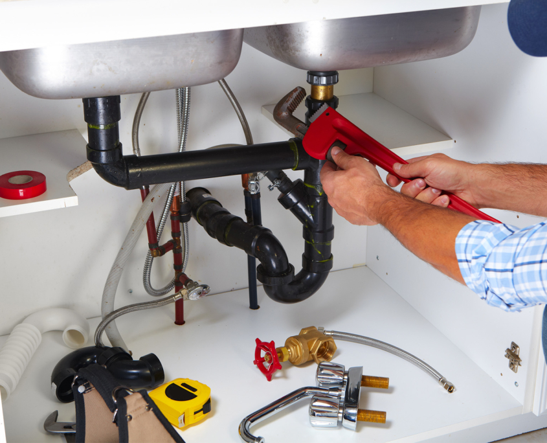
Prompt: Give the depth of the black pipe fitting on floor located at (112, 363) relative to the camera.
Response: 1.30 metres

Prompt: What's the distance from my viewpoint to the black pipe elbow located at (261, 250)?
Response: 1.29 metres

Prompt: I need the actual distance from the black pipe elbow located at (261, 250) to the spot at (355, 48), not the on-screen one.
Response: 0.34 metres

Prompt: Between the yellow tape measure located at (182, 401) and the black pipe fitting on floor located at (112, 363), how far is it?
Response: 0.13 metres

